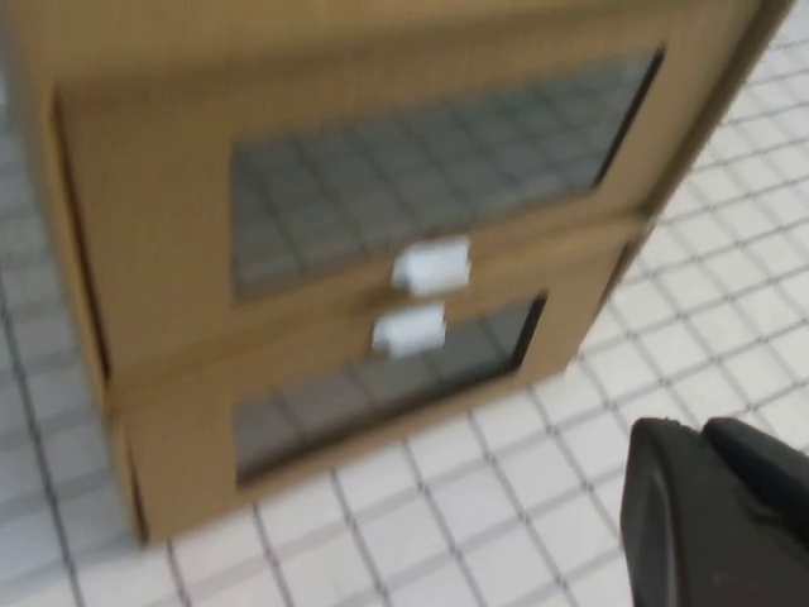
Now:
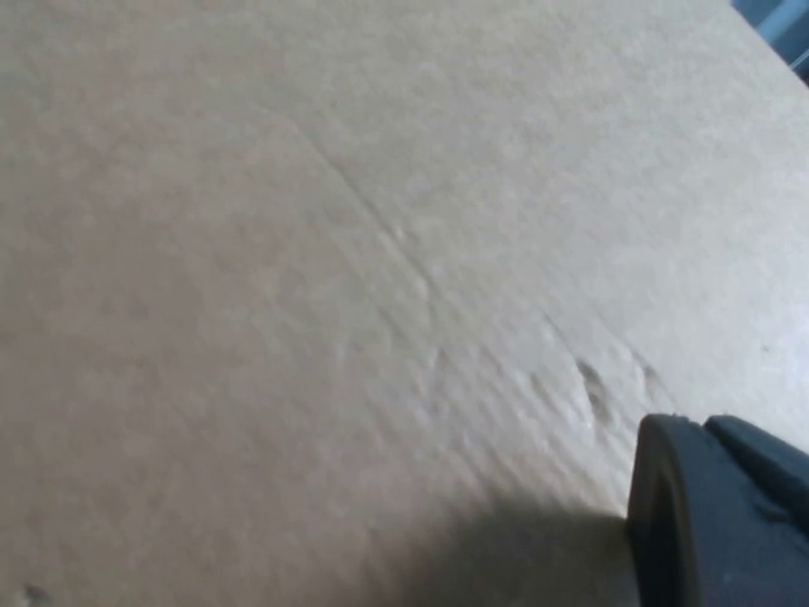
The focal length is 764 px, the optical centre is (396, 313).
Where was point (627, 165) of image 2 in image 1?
out of view
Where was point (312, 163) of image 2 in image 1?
out of view
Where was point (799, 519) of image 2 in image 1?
on the gripper
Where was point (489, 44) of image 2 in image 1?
out of view
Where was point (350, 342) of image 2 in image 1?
out of view
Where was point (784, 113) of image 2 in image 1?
out of view
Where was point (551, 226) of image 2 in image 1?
out of view
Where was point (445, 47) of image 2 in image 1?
out of view
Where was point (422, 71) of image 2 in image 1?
out of view
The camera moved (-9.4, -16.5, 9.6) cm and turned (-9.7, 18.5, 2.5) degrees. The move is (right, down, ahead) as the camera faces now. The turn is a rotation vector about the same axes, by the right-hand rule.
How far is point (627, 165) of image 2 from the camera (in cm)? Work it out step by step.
In image 1: out of view, so can't triangulate
Depth by eye ≈ 19.6 cm
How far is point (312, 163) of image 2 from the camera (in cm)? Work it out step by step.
In image 1: out of view, so can't triangulate
Depth by eye ≈ 15.5 cm
